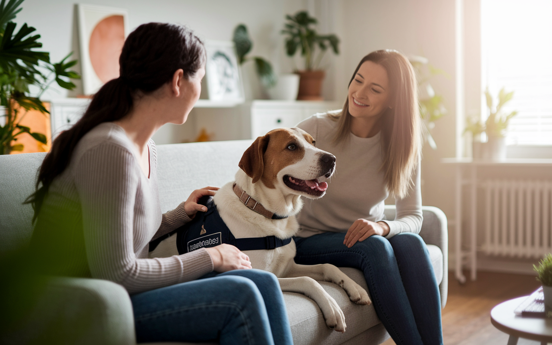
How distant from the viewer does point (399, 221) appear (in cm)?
174

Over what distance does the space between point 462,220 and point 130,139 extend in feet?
10.1

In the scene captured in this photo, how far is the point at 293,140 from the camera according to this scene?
1543 mm

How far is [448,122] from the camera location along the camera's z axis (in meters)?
3.56

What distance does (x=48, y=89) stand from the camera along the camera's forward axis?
2896 mm

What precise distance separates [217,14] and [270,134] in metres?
2.58

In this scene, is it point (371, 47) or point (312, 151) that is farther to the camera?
point (371, 47)

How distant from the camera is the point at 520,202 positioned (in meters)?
3.22

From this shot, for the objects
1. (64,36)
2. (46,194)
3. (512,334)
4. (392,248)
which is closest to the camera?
(46,194)

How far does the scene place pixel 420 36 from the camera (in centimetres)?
371

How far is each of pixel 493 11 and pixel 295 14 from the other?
5.51ft

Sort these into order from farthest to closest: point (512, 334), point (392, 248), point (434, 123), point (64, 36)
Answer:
point (434, 123)
point (64, 36)
point (392, 248)
point (512, 334)

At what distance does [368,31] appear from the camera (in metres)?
4.02

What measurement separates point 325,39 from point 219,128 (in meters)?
1.21

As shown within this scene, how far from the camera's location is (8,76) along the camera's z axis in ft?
6.46

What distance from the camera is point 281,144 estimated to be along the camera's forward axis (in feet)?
5.04

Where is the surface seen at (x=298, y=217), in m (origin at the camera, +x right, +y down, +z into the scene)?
(0.09, 0.19, 1.90)

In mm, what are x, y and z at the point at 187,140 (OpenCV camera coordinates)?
(-722, -262, 3713)

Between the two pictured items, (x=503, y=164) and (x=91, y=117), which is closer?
(x=91, y=117)

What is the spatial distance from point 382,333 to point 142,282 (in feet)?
3.27

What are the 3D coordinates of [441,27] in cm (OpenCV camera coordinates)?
(130, -114, 359)

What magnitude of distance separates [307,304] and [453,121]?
2.65 metres
